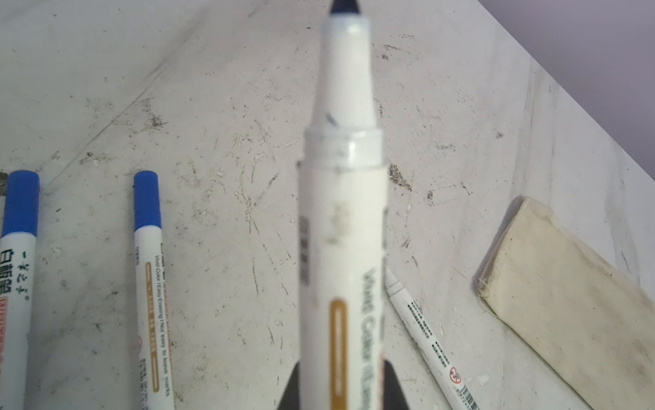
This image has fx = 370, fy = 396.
From the camera, how far is the surface at (430, 15)? (Unit: centimeters)
44.7 cm
Depth difference? the surface at (568, 334) vs. the surface at (64, 324). (Unit: centimeters)
9.3 cm
Based on this photo, what's the distance between the surface at (64, 324) and the surface at (449, 38)? (Unit: centimeters)
44.6 cm
How far does the camera sit from the surface at (449, 38)? (Unit: centimeters)
43.7 cm
How far away does the surface at (114, 97) sit from the point where this was shot? (Unit: centimeters)
25.4 cm
Which is closer to where the photo was taken from, the surface at (495, 24) or the surface at (92, 62)?
The surface at (92, 62)
how far apart the surface at (114, 97) and the surface at (92, 62)
(Unit: centimeters)
3.2 cm
